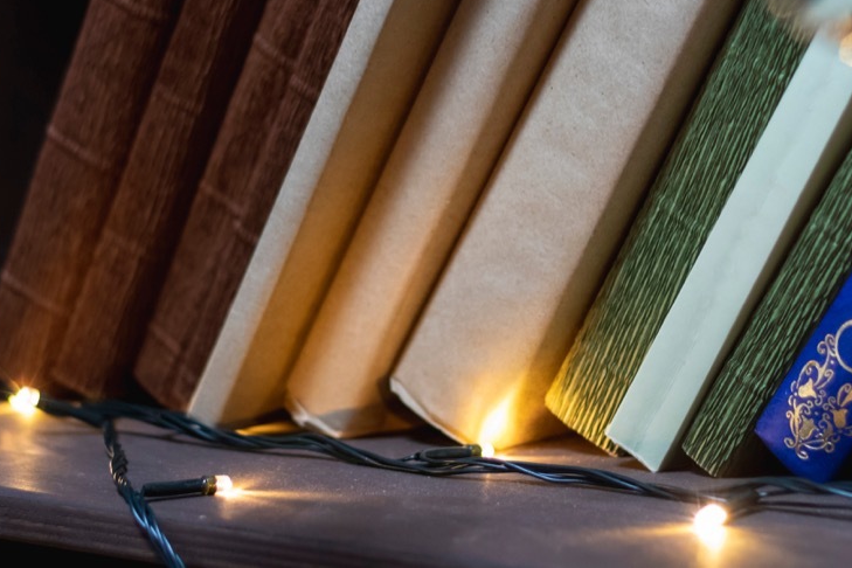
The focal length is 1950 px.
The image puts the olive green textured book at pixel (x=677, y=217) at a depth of 56 centimetres.
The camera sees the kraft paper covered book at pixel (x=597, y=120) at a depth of 56 centimetres.
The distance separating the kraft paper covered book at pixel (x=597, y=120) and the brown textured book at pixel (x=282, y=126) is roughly 10 centimetres.
